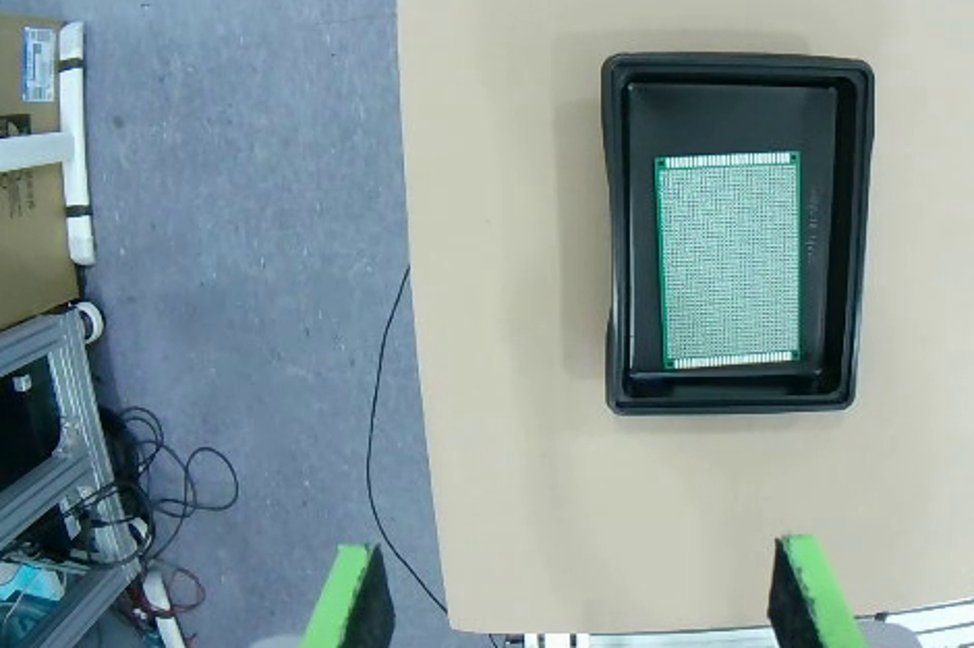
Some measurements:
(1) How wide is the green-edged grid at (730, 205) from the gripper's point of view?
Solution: Looks like 0.08 metres.
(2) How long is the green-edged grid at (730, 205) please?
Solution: close to 0.12 metres
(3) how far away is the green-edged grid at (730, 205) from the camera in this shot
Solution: The depth is 0.40 metres.
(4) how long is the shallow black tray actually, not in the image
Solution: Around 0.19 metres long.
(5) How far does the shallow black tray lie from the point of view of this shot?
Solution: Roughly 0.38 metres from the viewpoint.
